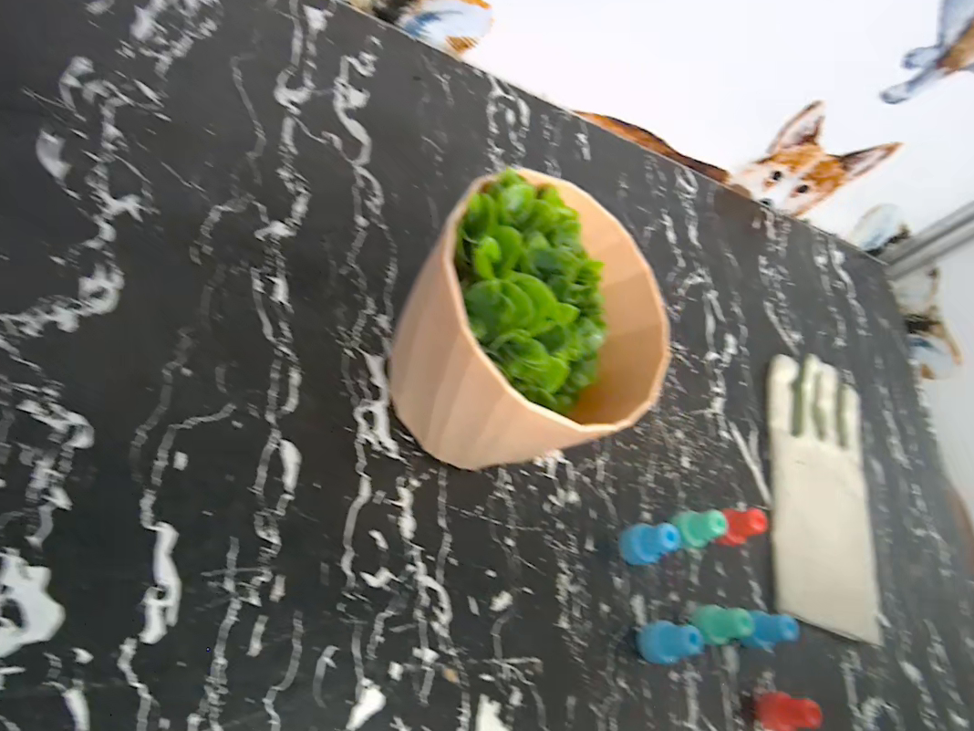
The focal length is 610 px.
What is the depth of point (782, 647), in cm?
48.8
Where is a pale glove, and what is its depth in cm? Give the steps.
Position in the image: (820, 528)
Opposite edges: (805, 363), (830, 630)
Size in the image = sqrt((830 - 805)**2 + (630 - 363)**2) = 268 px
Actual size ~ 23.3 cm
Depth = focal length * actual size / size in the image = 610 * 23.3 / 268 = 53.0 cm
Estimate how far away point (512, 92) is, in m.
0.516
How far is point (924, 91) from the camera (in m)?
0.590
